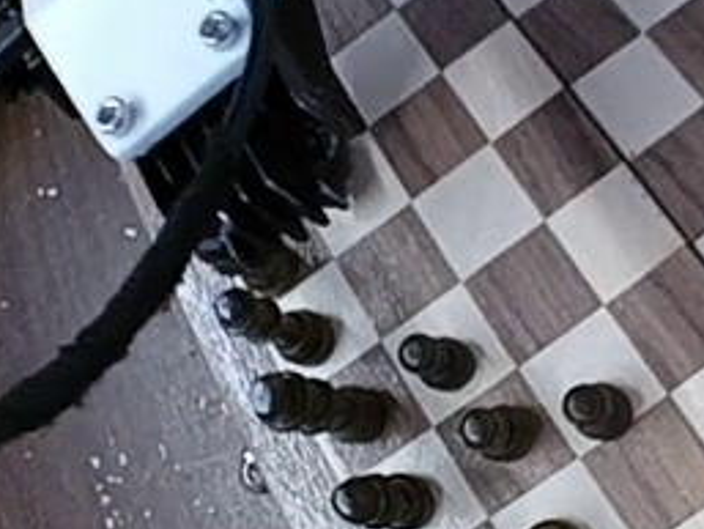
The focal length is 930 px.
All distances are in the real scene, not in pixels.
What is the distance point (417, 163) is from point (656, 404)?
0.337 ft

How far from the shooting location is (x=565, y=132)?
26.5 cm

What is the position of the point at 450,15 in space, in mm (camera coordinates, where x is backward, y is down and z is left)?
(-291, -80, -31)

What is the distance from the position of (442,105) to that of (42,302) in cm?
18.9

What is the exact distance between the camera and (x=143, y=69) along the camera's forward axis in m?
0.16

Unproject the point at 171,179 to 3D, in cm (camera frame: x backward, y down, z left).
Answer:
(-16.7, -1.5, 3.3)

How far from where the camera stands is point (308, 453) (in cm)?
27.7

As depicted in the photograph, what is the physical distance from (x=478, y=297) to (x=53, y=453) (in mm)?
186

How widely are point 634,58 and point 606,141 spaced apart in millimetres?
27

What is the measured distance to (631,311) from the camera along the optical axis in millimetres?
244

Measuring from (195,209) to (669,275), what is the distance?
146mm

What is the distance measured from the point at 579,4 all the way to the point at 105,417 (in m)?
0.22

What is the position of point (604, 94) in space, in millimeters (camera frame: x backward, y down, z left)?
(-262, -49, -73)

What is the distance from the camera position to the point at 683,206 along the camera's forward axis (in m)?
0.24

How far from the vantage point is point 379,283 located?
0.28 metres

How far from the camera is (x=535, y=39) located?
0.28 m

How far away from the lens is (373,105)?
295mm

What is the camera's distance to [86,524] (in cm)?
33.5
